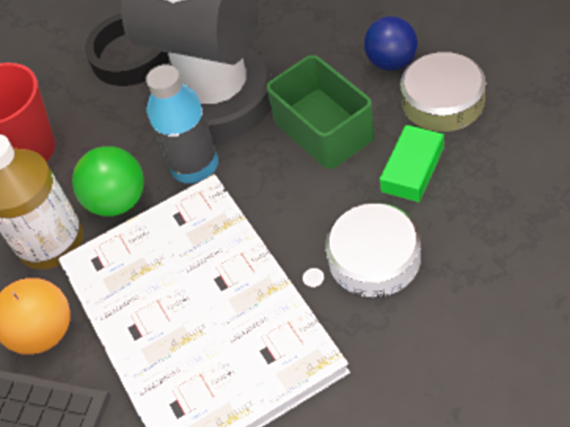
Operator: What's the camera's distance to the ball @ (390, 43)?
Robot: about 94.7 cm
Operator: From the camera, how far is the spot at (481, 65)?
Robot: about 97.6 cm
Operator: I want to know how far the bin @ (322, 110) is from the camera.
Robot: about 96.7 cm
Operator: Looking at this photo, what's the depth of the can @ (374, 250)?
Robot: about 82.0 cm
